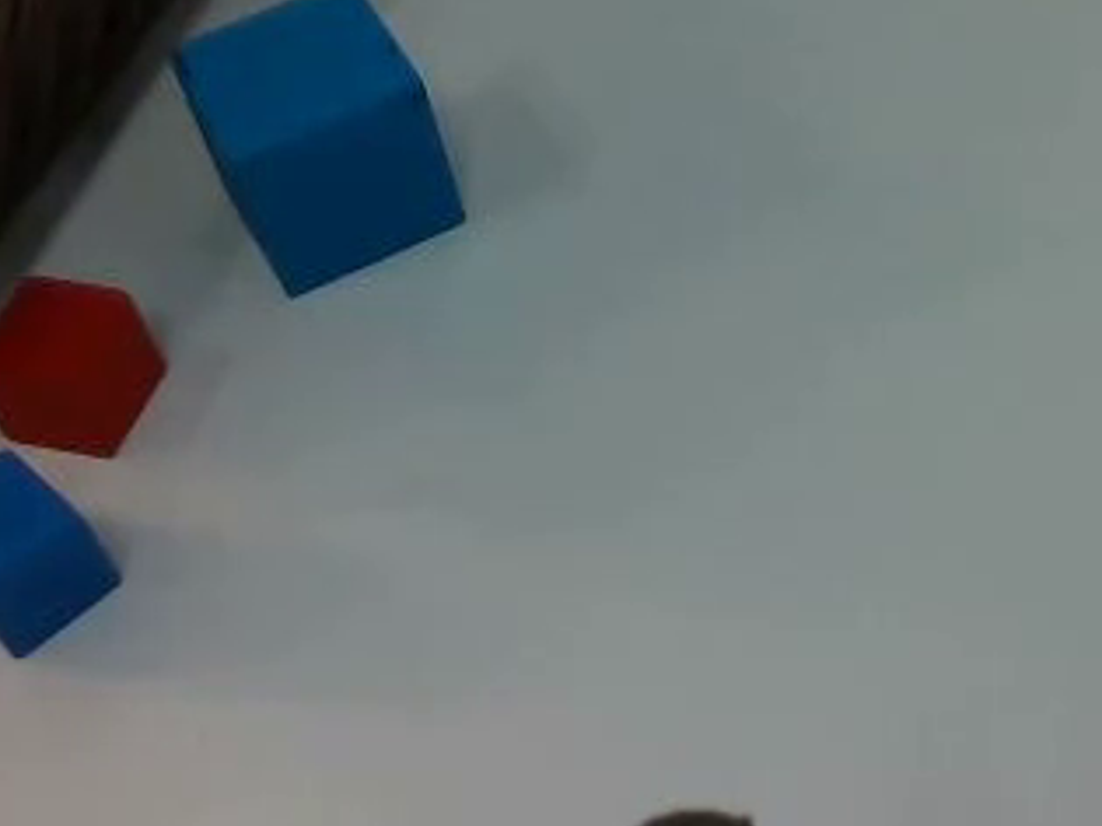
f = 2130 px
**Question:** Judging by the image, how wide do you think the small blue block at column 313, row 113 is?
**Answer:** 2.1 inches

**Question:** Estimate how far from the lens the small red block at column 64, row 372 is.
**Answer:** 19.6 inches

